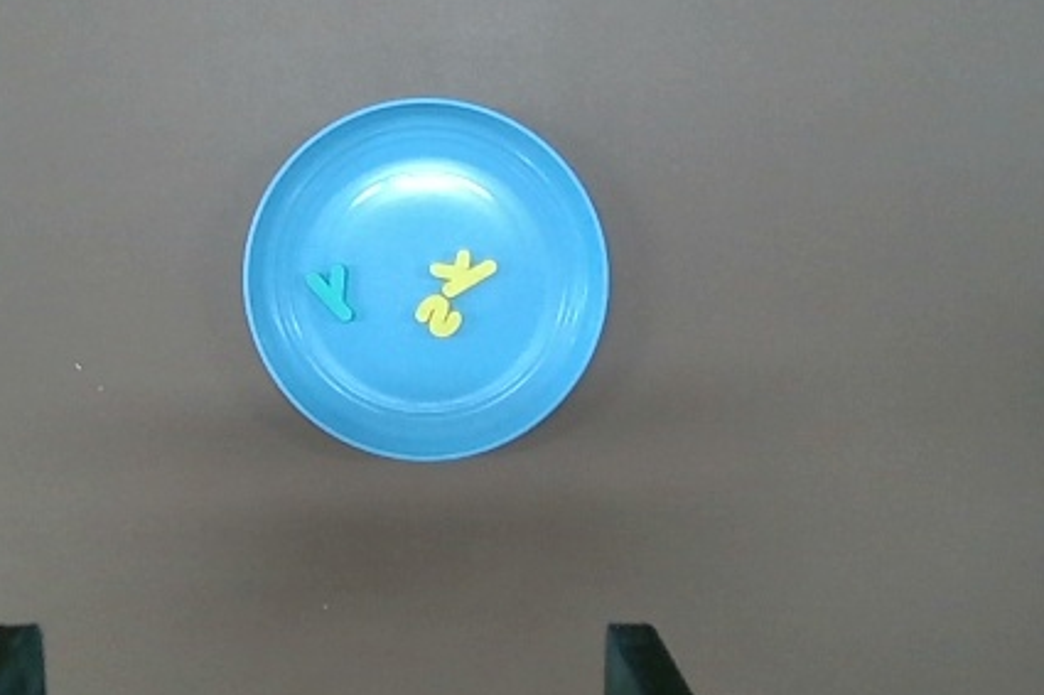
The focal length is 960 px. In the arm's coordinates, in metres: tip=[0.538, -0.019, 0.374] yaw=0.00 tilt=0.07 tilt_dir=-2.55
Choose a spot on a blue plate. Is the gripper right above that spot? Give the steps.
Blue plate: at (426, 273)
Where the gripper would land: (409, 311)
Error right in the image ≈ 0.010 m
Error up in the image ≈ 0.021 m
Image right, in the arm's axes = (cos(yaw), sin(yaw)) = (cos(0.00), sin(0.00)) = (1.000, 0.000)
Image up, in the arm's axes = (-sin(yaw), cos(yaw)) = (0.000, 1.000)
Move = error right × image right + error up × image up = 0.010 × (1.000, 0.000) + 0.021 × (0.000, 1.000) = (0.010, 0.021) m
Goal = tip + move = (0.538, -0.019) + (0.010, 0.021) = (0.548, 0.002) m
Distance to move = √(0.010² + 0.021²) = 0.023 m
Lined up (within 0.02 m)? 0.023 ≥ 0.02, so no
